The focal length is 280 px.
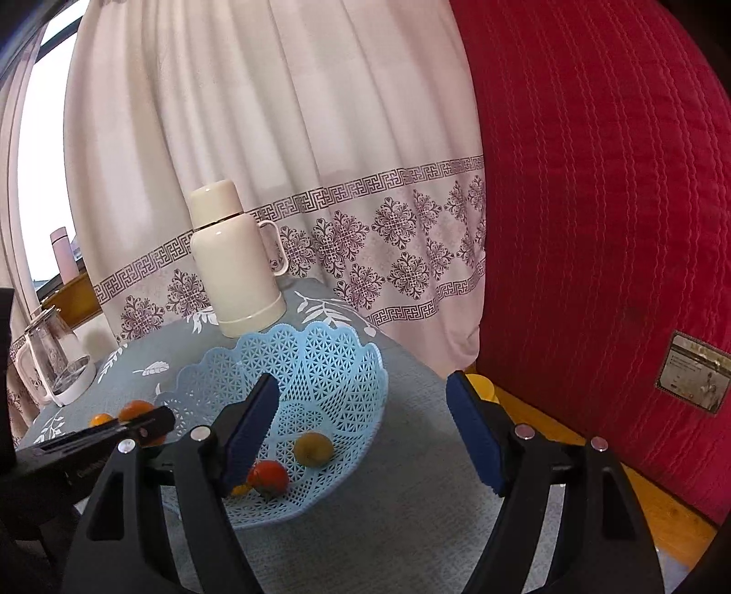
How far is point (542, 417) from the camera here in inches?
33.58

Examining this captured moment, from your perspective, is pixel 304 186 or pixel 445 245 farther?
pixel 445 245

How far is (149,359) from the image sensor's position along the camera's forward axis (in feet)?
1.318

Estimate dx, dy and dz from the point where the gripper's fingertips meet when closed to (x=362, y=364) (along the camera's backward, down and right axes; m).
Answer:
(-0.097, 0.015, -0.002)

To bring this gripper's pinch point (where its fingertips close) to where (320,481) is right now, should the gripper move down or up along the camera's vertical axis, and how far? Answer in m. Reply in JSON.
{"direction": "down", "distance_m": 0.086}

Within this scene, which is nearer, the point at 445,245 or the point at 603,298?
the point at 603,298

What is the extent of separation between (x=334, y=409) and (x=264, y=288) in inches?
10.42

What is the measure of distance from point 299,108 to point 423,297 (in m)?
0.636

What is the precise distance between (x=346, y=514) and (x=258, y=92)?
789 millimetres

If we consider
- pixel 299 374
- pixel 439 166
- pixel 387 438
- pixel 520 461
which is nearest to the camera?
pixel 520 461

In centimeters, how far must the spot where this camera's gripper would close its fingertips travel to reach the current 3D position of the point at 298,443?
9.2

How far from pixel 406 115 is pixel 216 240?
2.182ft

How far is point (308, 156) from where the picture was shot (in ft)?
1.894

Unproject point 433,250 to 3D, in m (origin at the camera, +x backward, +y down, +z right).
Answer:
(-0.863, -0.162, 0.223)

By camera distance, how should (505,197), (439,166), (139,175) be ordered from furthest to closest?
(505,197), (439,166), (139,175)

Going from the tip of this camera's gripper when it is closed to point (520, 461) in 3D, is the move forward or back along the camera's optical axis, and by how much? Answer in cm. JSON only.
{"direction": "back", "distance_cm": 6.8}

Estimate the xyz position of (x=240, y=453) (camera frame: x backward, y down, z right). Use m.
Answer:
(-0.073, 0.048, -0.039)

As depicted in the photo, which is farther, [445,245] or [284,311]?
[445,245]

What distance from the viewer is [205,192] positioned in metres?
0.356

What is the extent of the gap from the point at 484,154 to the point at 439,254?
0.448 meters

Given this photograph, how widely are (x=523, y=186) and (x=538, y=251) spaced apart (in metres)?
0.220

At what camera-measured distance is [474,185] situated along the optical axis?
0.898 metres

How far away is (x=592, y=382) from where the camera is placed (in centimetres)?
64.4

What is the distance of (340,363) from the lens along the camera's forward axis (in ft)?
0.824

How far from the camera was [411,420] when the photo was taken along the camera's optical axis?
0.654 ft

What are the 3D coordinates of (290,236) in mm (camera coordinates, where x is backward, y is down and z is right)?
(-680, -165, -184)

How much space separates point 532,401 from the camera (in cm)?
90.1
